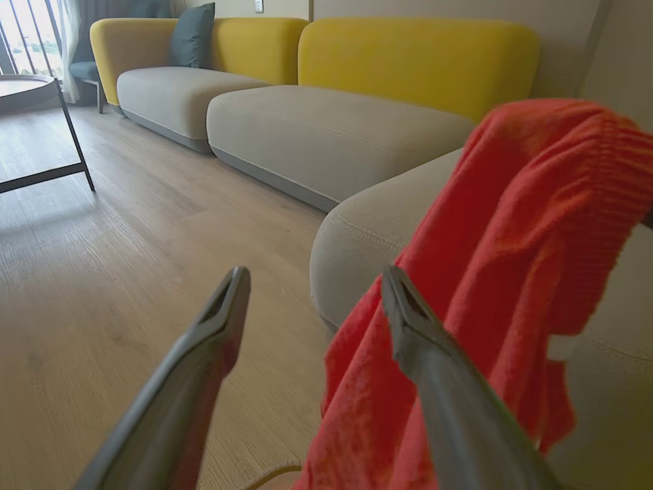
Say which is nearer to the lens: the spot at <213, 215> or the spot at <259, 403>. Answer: The spot at <259, 403>
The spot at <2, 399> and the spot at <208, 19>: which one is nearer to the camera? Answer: The spot at <2, 399>
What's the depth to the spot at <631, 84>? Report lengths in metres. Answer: 1.14 m
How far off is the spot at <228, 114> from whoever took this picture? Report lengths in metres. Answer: 1.39 m
